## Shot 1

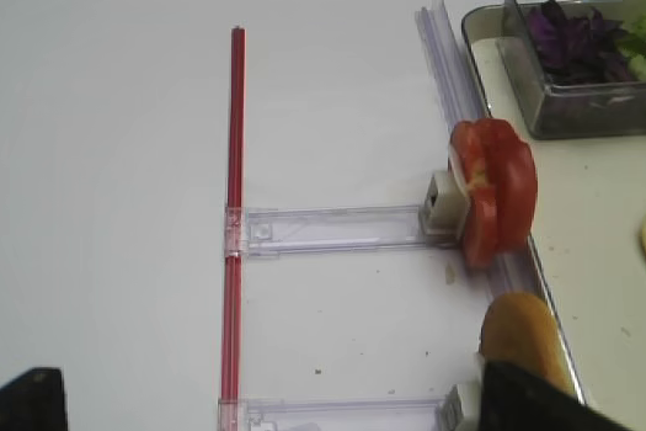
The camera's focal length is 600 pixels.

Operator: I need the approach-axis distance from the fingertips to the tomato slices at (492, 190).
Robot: 23.1 cm forward.
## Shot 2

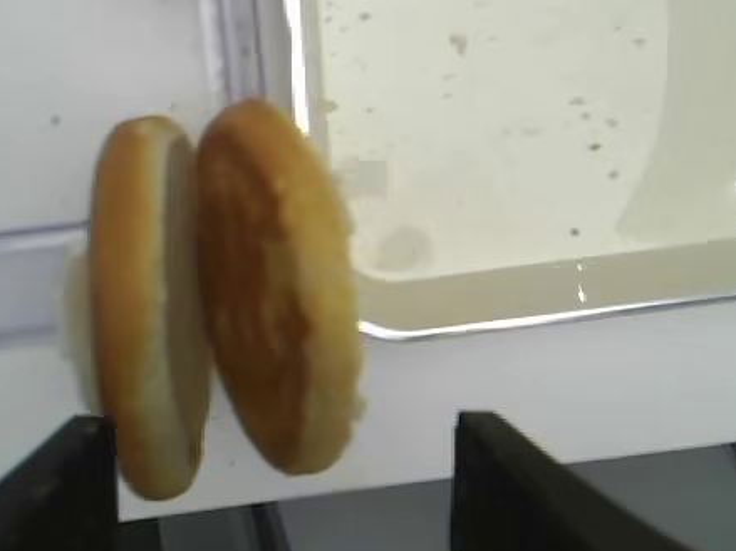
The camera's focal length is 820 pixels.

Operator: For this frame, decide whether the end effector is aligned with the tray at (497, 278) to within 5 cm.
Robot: no
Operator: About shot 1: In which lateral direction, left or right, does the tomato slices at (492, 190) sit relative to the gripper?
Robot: Right.
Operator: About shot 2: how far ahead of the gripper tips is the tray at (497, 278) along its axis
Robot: 12.9 cm ahead.
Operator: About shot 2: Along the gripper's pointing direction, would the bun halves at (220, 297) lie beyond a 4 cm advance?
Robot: yes
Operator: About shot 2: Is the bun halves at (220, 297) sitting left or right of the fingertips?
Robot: The answer is left.
